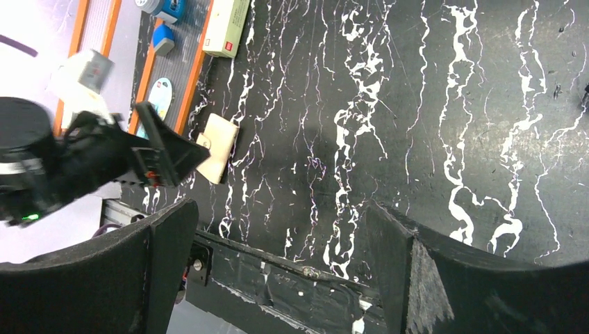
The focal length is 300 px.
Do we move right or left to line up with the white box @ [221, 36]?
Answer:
Left
